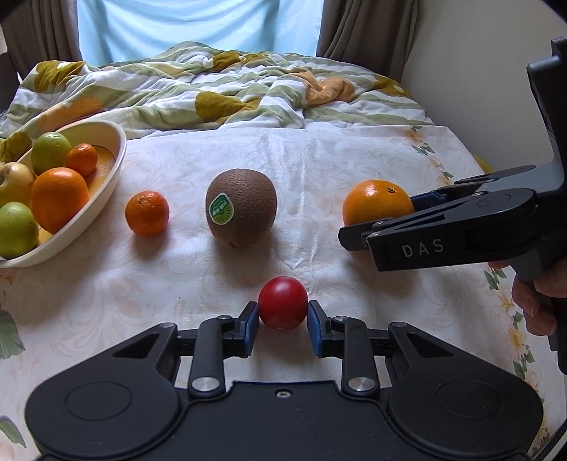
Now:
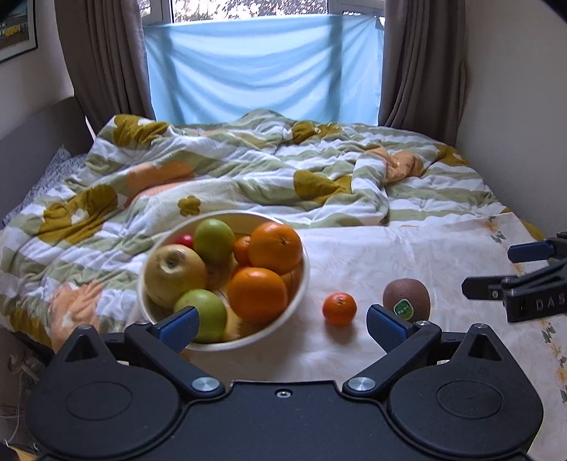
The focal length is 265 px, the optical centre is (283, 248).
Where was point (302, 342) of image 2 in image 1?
[103, 257]
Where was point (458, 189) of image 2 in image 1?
[392, 116]
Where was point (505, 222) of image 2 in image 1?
[435, 135]
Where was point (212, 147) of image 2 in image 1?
[122, 79]
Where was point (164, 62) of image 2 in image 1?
[95, 5]
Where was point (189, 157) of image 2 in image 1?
[98, 92]
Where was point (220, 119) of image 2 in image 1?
[146, 55]
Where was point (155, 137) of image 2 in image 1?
[70, 77]
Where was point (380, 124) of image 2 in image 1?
[317, 56]
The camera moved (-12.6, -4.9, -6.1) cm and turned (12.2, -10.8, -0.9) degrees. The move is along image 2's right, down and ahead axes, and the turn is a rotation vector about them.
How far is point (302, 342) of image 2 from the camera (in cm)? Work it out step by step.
Match in image 1: (103, 257)
Lens distortion: too large to triangulate
Estimated depth ≈ 25.1 cm
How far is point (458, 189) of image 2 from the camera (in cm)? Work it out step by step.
Match in image 1: (392, 116)
Lens distortion: too large to triangulate
Estimated depth ≈ 74.2 cm
